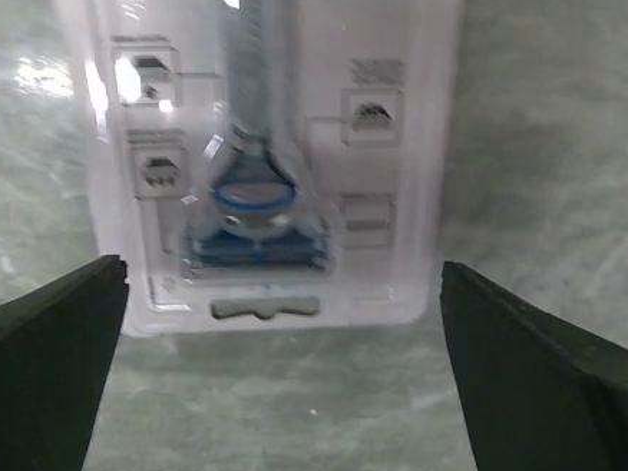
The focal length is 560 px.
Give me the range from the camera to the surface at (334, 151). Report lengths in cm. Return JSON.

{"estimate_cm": 16.6}

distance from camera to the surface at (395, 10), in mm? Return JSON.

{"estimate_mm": 147}

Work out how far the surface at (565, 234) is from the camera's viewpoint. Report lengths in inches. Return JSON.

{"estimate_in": 7.3}

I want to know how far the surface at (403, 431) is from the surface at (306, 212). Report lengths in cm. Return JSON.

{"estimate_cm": 10.4}

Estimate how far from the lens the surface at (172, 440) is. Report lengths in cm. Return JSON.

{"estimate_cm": 21.8}

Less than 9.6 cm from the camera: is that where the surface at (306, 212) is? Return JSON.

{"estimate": false}

